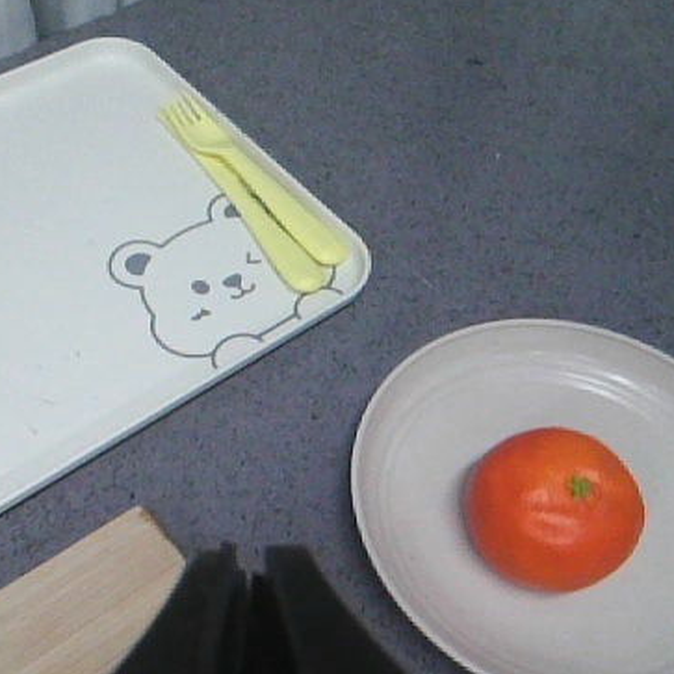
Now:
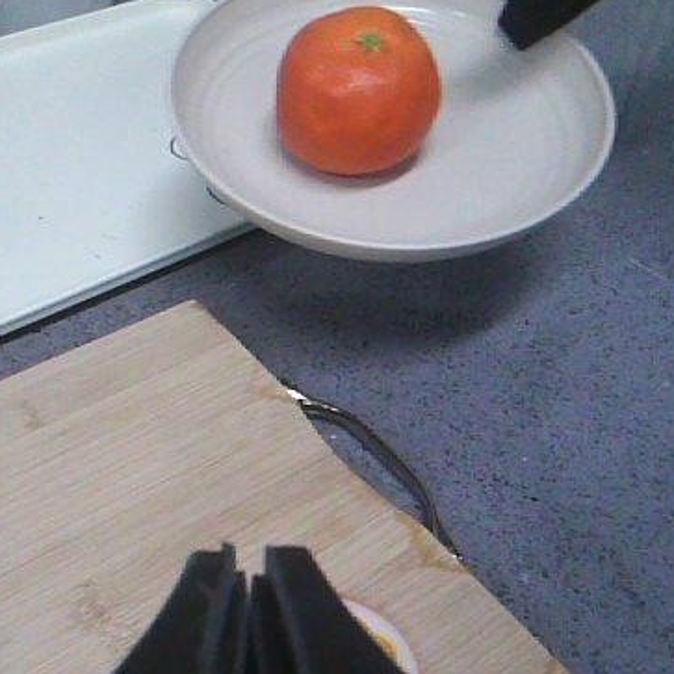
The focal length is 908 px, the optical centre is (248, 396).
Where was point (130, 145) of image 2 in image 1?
[64, 266]
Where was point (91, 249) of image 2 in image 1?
[27, 421]
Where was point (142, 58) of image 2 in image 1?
[72, 132]
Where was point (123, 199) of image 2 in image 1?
[59, 346]
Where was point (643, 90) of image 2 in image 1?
[608, 173]
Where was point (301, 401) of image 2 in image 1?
hidden
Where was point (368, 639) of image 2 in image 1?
on the gripper
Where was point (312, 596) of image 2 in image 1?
on the gripper
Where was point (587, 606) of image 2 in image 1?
out of view
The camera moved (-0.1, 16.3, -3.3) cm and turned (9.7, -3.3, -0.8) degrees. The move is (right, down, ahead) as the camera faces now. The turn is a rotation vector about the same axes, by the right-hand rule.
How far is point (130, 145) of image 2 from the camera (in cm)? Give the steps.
Same point in image 1: (64, 266)
Lens distortion: small
Without the rotation = (64, 266) rotated by (-9.7, 3.3, 0.8) degrees = (120, 419)
Parallax in y = 419 − 145 = 274 px
Pixels from centre = 419 − 396 = 23 px
Depth = (focal length × move down − pixels from centre × move ahead) / parallax = (908 × 16.3 − 23 × (-3.3)) / 274 = (14800.4 − (-75.9)) / 274 = 14876.3 / 274 = 54.3 cm
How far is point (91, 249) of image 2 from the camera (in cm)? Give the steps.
Same point in image 1: (27, 421)
Lens distortion: small
Without the rotation = (27, 421) rotated by (-9.7, 3.3, 0.8) degrees = (77, 573)
Parallax in y = 573 − 249 = 324 px
Pixels from centre = 573 − 396 = 177 px
Depth = (focal length × move down − pixels from centre × move ahead) / parallax = (908 × 16.3 − 177 × (-3.3)) / 324 = (14800.4 − (-584.1)) / 324 = 15384.5 / 324 = 47.5 cm
